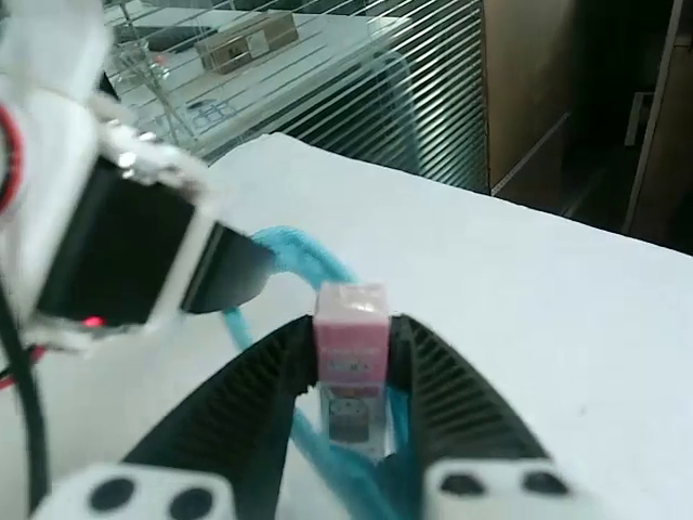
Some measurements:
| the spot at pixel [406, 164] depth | 109.2 centimetres |
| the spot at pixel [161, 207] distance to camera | 14.6 centimetres |
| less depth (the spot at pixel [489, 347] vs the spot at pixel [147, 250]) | the spot at pixel [147, 250] |
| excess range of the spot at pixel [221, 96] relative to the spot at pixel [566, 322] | 35.0 centimetres |
